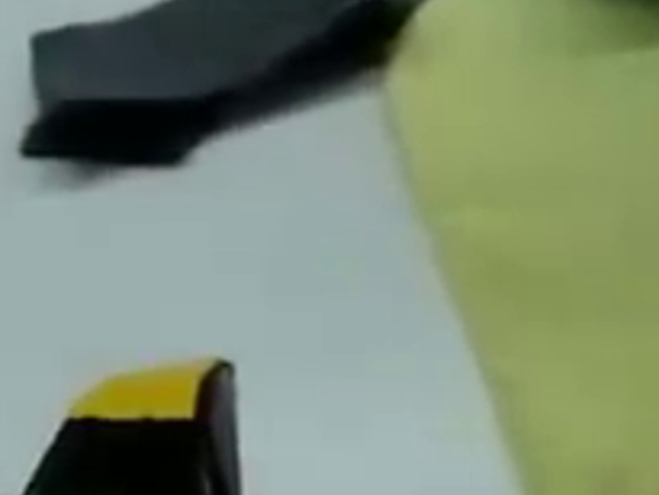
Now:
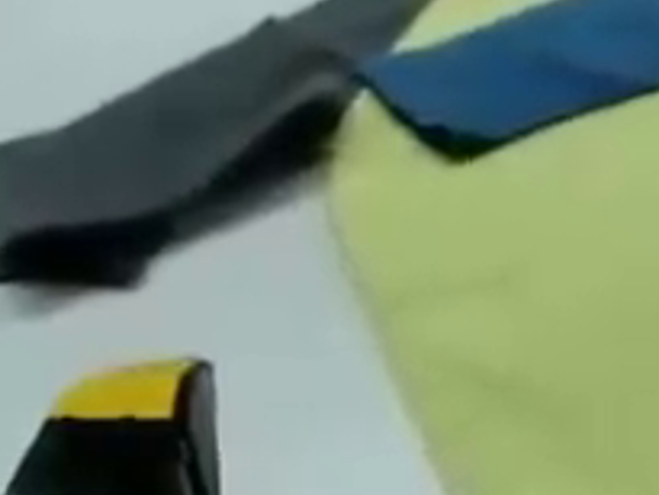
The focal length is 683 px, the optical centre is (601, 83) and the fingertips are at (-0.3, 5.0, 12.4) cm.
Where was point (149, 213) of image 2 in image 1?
[202, 96]
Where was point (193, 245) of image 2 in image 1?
[245, 129]
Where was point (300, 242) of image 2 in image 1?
[354, 135]
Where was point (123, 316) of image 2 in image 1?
[167, 194]
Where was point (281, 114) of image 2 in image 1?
[339, 17]
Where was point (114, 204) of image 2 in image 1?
[166, 85]
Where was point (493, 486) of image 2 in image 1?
[534, 383]
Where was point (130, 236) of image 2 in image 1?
[179, 118]
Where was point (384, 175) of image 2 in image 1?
[441, 81]
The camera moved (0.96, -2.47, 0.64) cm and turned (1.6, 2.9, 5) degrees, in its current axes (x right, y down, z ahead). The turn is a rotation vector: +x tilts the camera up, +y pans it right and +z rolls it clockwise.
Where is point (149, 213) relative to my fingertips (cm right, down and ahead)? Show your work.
In image 1: (202, 96)
Lens distortion: too large to triangulate
Depth ≈ 22.7 cm
Right of the camera ≈ -18.1 cm
Down from the camera ≈ 5.2 cm
From the fingertips = (right, down, depth) − fingertips = (-18.1, 5.2, 22.7) − (-0.3, 5.0, 12.4) = (-17.8, 0.2, 10.3) cm
Between the fingers? no
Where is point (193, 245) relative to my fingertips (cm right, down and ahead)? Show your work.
In image 1: (245, 129)
Lens distortion: too large to triangulate
Depth ≈ 23.3 cm
Right of the camera ≈ -16.3 cm
Down from the camera ≈ 6.5 cm
From the fingertips = (right, down, depth) − fingertips = (-16.3, 6.5, 23.3) − (-0.3, 5.0, 12.4) = (-16.0, 1.5, 10.9) cm
Between the fingers? no
